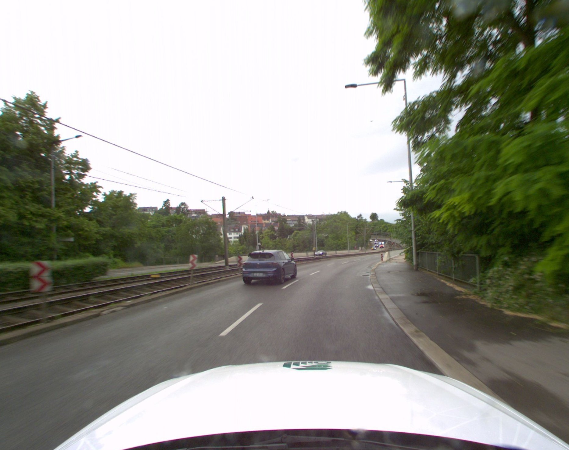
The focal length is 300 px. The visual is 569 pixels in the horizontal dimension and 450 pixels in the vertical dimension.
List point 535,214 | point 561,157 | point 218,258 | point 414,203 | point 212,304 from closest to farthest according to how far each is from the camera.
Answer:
point 561,157 → point 535,214 → point 212,304 → point 414,203 → point 218,258

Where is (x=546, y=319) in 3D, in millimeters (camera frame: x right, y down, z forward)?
(4640, 1649, 4817)

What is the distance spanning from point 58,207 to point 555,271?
33044mm

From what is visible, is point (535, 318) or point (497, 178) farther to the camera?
point (535, 318)

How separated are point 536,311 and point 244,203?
65.2 feet

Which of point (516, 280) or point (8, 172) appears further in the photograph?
point (8, 172)

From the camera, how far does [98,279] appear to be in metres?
17.5

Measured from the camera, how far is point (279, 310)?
714cm

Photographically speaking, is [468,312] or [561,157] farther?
[468,312]

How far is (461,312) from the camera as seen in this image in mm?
5795

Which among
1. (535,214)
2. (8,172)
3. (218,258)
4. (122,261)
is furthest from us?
(218,258)

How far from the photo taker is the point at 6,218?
21.8 metres

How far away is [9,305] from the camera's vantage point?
8.97 m

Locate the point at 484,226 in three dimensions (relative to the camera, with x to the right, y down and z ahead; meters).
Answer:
(5.42, 0.06, 7.66)

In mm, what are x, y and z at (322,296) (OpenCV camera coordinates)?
(1227, 2235, 9150)

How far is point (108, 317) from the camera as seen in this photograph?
22.1 ft

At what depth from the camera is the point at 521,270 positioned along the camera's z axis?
591cm

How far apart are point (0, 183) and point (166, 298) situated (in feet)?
70.9

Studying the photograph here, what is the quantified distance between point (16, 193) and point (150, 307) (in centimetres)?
2410

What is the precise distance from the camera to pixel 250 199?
23.2m

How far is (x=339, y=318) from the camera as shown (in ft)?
20.3

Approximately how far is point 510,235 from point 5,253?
102 ft

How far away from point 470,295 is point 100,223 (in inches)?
1466
